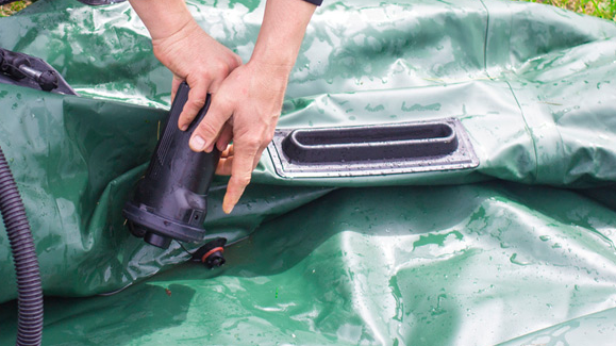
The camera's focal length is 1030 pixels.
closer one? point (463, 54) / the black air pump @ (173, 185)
black air pump @ (173, 185)
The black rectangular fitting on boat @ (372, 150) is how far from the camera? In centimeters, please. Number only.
124
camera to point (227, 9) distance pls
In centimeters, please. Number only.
132
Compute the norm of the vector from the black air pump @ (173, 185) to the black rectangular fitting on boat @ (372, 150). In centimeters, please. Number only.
26
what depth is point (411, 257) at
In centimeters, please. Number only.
120
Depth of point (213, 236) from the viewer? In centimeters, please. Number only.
122
